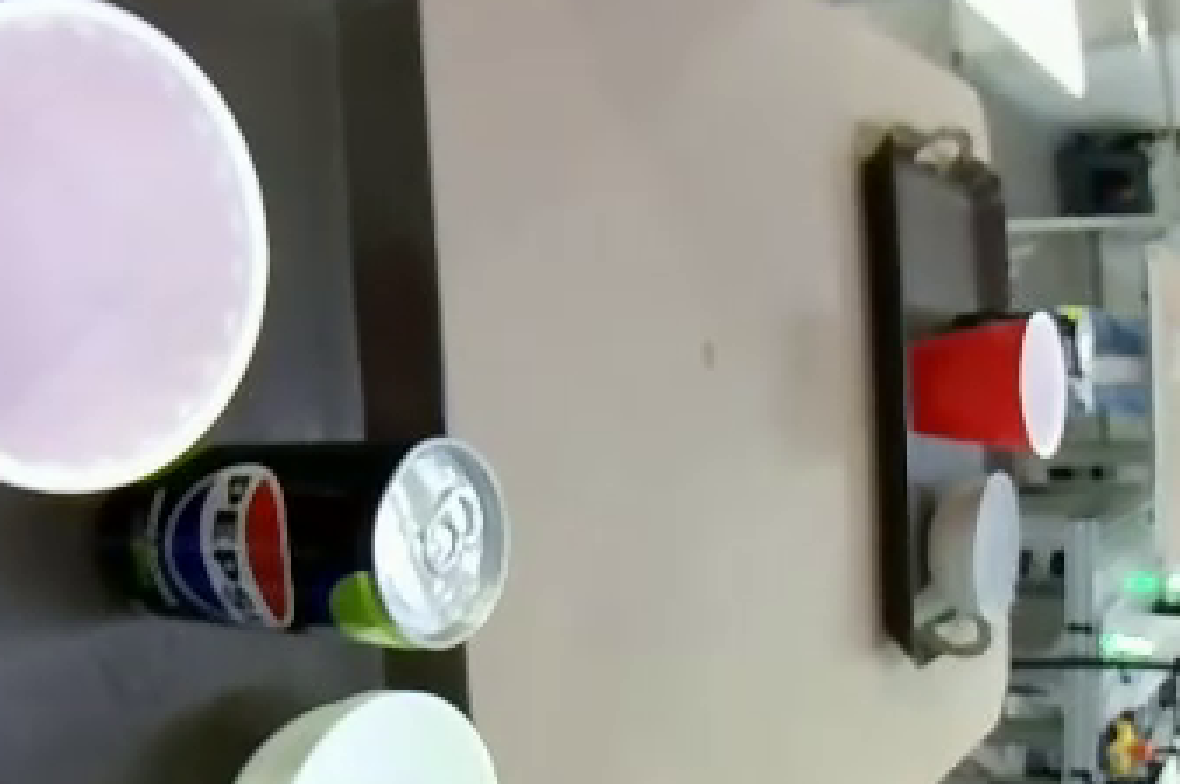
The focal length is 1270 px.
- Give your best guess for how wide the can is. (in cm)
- 4.7 cm
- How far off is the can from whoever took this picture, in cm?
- 30.2 cm
